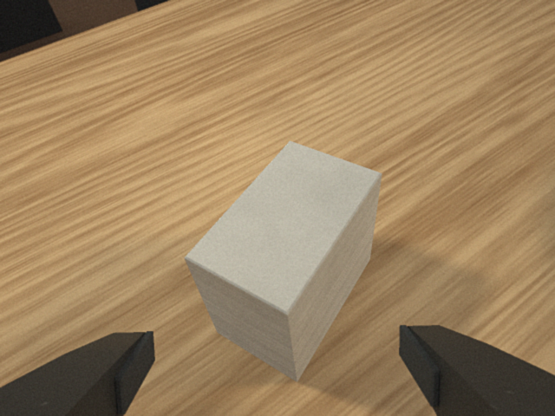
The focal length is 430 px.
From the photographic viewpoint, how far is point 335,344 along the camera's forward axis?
145 mm

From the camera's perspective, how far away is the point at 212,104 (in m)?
0.243

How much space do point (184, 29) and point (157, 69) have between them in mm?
52

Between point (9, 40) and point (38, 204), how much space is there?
2579 mm

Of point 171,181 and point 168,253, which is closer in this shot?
point 168,253

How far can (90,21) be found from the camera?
242.6 cm

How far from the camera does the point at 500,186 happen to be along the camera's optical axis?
7.27 inches

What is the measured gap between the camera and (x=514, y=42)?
25.8cm

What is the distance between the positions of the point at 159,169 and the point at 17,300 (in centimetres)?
8.3

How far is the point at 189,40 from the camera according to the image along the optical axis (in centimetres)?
29.5

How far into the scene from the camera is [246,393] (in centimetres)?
13.7

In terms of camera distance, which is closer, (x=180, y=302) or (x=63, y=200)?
(x=180, y=302)

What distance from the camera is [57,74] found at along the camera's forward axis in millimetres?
280

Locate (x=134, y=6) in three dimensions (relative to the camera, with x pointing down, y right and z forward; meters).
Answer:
(-1.186, -0.839, 2.506)

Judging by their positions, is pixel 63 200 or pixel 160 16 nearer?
pixel 63 200

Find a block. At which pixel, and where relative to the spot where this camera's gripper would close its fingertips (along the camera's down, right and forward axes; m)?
(288, 255), offset (-0.022, 0.003, 0.005)

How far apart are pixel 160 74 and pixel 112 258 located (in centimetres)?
13.9

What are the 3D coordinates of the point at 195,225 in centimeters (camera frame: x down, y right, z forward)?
(0.8, -3.6, 18.5)
